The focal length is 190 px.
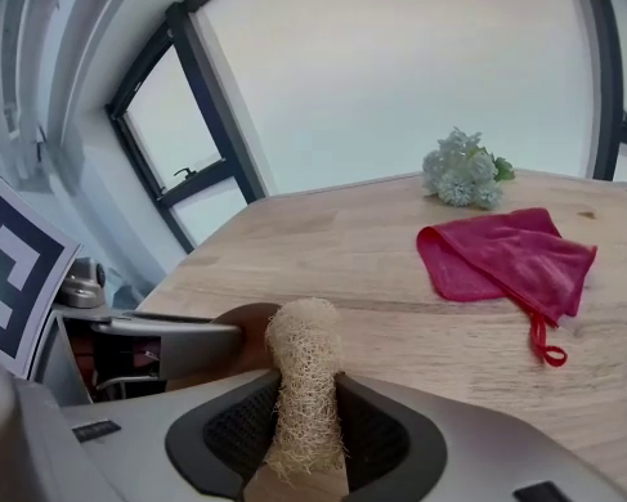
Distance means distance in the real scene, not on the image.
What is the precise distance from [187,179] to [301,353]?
1334 millimetres

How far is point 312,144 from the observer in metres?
0.798

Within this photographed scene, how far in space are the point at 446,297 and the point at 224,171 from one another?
1.075 m

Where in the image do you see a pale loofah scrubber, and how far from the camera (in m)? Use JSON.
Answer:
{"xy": [303, 381], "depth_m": 0.090}

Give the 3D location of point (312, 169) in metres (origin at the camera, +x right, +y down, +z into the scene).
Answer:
(-0.006, -0.375, 0.865)

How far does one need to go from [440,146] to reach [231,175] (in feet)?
3.102

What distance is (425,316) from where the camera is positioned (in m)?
0.143

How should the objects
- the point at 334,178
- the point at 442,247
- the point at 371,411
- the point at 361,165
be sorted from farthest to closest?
the point at 334,178, the point at 361,165, the point at 442,247, the point at 371,411

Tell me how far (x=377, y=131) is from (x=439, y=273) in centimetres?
71.7

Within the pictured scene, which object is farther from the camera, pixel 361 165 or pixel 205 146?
pixel 205 146

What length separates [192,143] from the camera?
0.938 metres

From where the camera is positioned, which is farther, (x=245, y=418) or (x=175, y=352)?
(x=175, y=352)

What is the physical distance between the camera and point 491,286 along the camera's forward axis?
0.137 meters

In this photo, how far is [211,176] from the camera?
98.3 cm

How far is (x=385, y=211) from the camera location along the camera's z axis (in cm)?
31.2

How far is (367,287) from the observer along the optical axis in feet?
0.619

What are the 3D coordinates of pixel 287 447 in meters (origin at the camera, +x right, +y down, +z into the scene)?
(-0.013, 0.101, 0.071)

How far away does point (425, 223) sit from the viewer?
251mm
